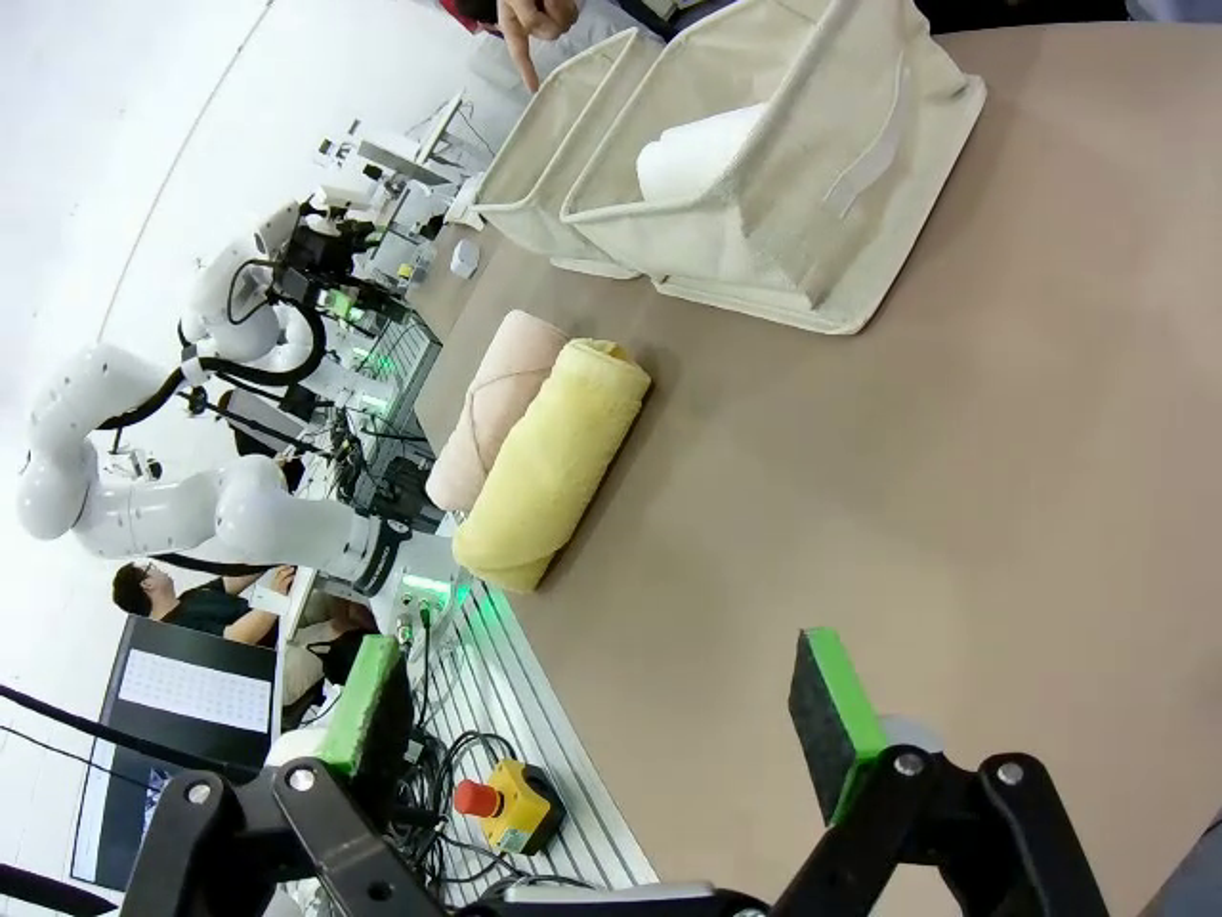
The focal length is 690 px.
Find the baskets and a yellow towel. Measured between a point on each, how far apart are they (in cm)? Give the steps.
Baskets: pixel (804, 172), depth ≈ 34.2 cm
Yellow towel: pixel (547, 470), depth ≈ 54.2 cm
Gap across the image ≈ 22.4 cm
Depth gap = 54.2 - 34.2 = 20.0 cm
Distance = √(gap across the image² + depth gap²) = √(22.4² + 20.0²) = 30.0 cm
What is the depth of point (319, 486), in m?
2.439
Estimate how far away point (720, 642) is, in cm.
39.7
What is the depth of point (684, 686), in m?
0.406
